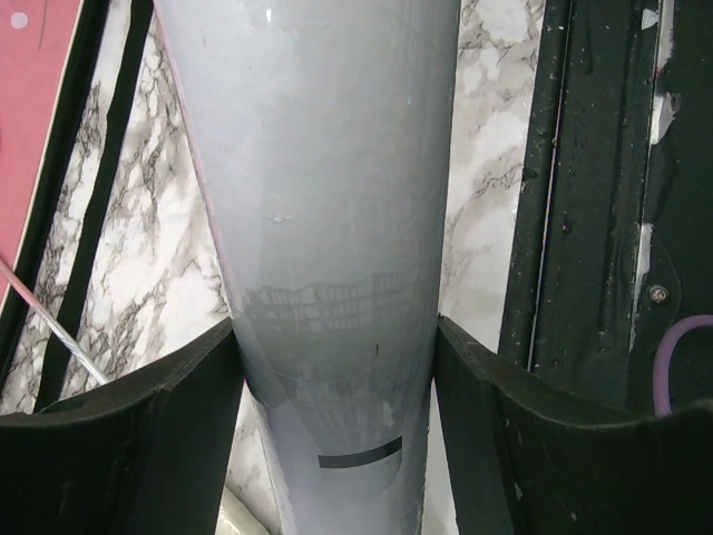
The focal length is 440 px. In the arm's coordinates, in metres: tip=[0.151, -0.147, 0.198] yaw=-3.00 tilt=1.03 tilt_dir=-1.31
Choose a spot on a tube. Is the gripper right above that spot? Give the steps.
Tube: at (318, 100)
Where the gripper would land: (340, 327)
Gap right in the picture ≈ 0.013 m, ignoring height (the point only appears left of the landing spot because of the viewpoint)
Gap up in the picture ≈ 0.041 m
Picture right, in the arm's axes = (cos(yaw), sin(yaw)) = (cos(-3.00), sin(-3.00)) = (-0.990, -0.141)
Picture up, in the arm's axes = (-sin(yaw), cos(yaw)) = (0.141, -0.990)
Move = gap right · picture right + gap up · picture up = 0.013 · (-0.990, -0.141) + 0.041 · (0.141, -0.990) = (-0.007, -0.042) m
Goal = tip + move = (0.151, -0.147) + (-0.007, -0.042) = (0.144, -0.189) m
Distance to move = √((-0.007)² + (-0.042)²) = 0.043 m
Lined up (within 0.02 m)? 0.043 ≥ 0.02, so no
